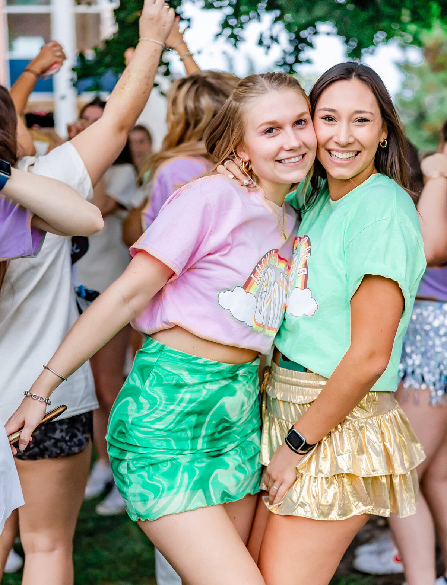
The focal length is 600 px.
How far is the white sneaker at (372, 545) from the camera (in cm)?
296.3
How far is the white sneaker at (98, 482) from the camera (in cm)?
362.1
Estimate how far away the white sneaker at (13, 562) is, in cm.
280.7
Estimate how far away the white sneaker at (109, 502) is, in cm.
336.9
